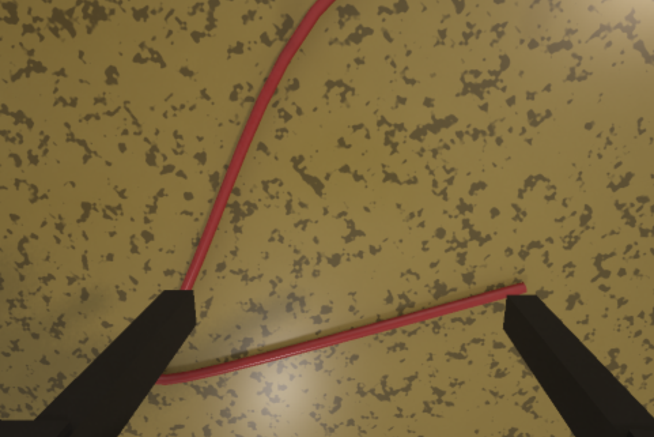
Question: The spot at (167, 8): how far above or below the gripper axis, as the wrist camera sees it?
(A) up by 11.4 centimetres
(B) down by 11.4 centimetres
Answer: A

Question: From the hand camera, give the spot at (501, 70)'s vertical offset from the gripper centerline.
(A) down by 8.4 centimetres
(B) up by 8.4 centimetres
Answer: B

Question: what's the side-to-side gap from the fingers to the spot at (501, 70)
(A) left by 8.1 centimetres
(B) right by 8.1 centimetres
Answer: B

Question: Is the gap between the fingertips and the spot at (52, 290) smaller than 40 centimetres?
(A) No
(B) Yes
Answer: B

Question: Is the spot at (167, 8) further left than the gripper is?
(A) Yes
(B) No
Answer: A

